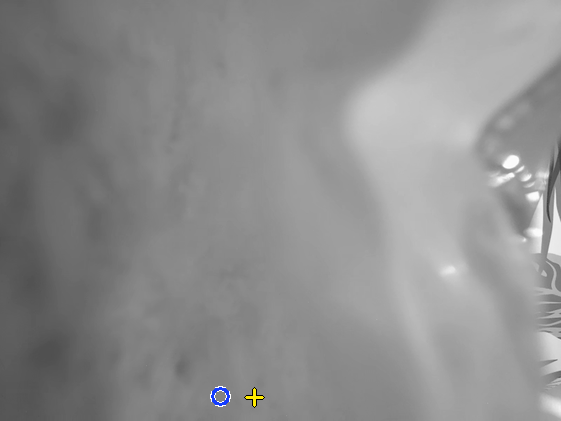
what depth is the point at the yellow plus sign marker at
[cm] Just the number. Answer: 7.8
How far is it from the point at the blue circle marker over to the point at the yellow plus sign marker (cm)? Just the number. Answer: 1.9
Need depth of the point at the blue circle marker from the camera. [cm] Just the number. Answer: 6.4
